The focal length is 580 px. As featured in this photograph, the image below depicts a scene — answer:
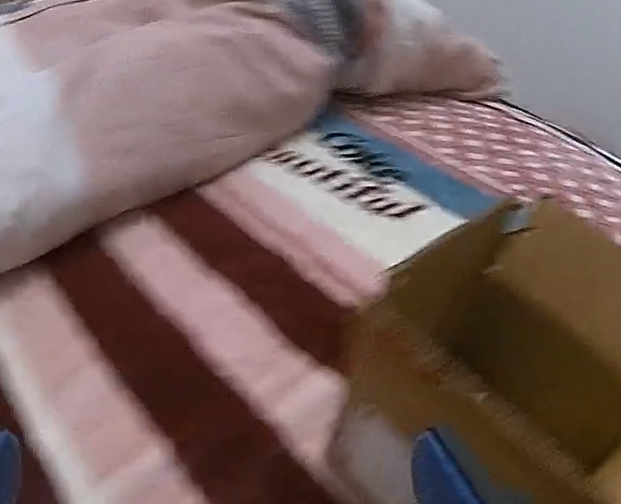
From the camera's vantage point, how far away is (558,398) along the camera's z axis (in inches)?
14.74

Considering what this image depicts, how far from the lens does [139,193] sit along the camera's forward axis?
0.593 metres

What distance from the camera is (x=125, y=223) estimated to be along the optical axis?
0.599m

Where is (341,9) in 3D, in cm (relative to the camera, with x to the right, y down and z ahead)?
(5.4, -34.5, 76.8)

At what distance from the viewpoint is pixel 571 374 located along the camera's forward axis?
360 mm

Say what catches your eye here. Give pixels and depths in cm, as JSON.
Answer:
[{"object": "bed", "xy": [183, 390], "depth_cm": 41.8}]

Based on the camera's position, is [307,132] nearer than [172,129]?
No

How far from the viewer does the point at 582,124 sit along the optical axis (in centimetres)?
198.5

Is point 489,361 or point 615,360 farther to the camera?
point 489,361

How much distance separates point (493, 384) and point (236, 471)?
0.205 m

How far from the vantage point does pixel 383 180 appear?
0.712 metres

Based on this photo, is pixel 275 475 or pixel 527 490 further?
pixel 275 475

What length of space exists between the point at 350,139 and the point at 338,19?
0.576 ft

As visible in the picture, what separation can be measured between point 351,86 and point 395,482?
673mm

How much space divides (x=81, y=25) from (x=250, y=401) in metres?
0.660

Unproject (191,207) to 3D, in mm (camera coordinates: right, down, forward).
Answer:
(-133, -51, 634)

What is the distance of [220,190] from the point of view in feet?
2.185

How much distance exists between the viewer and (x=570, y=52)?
1904 mm
